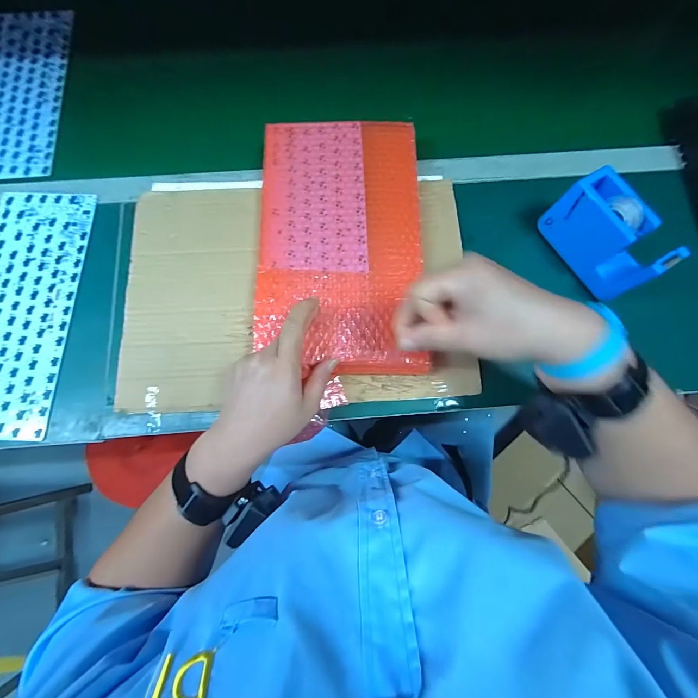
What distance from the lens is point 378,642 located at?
0.595 ft

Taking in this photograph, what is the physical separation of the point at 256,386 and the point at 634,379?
0.293 meters

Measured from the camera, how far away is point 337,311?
352 mm

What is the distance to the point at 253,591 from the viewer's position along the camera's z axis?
20.2 centimetres

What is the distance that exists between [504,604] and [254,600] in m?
0.149

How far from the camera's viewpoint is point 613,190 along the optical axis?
348mm

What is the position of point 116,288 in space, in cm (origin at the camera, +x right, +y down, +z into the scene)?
(-28.5, -7.4, 39.5)

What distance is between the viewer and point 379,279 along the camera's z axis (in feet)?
1.180

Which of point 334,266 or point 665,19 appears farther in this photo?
point 665,19

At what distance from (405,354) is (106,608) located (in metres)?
0.342

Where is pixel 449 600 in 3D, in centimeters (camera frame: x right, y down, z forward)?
(6.1, 15.2, 19.5)

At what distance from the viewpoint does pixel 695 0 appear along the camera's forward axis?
652 mm

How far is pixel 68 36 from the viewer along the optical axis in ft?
1.639

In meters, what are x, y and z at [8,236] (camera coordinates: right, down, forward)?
(-0.431, -0.143, 0.407)

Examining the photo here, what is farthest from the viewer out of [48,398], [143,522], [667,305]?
[667,305]

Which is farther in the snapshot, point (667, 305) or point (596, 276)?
point (667, 305)

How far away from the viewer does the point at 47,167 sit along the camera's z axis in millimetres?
442

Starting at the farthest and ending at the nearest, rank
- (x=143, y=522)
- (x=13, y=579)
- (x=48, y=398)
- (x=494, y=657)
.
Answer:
(x=13, y=579), (x=48, y=398), (x=143, y=522), (x=494, y=657)

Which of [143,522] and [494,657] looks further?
[143,522]

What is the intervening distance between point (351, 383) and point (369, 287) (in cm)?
10.9

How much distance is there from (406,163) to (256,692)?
0.484 meters

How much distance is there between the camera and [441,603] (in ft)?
0.639

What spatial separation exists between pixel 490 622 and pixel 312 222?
0.383 meters
